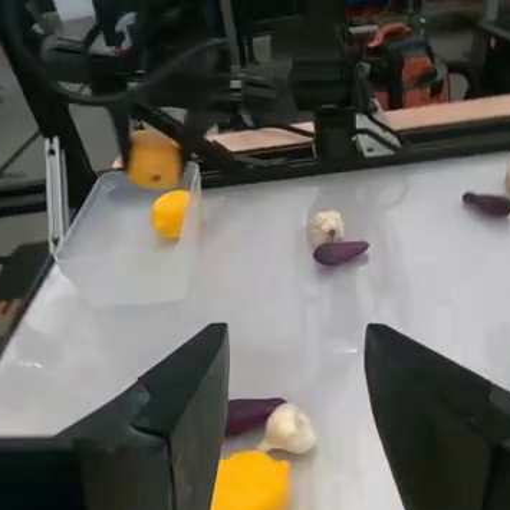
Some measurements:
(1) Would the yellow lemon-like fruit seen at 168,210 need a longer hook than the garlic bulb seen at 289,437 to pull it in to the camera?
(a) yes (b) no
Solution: a
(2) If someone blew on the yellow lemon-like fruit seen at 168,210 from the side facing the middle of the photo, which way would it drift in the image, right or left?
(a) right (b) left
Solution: b
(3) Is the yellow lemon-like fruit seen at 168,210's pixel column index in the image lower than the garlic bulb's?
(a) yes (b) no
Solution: a
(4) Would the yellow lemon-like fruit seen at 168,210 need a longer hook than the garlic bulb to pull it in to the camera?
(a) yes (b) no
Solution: a
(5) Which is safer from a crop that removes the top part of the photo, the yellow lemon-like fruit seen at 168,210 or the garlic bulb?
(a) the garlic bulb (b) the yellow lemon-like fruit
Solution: a
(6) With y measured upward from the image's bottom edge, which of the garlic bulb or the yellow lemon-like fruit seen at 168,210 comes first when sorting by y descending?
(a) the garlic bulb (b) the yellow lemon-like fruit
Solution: b
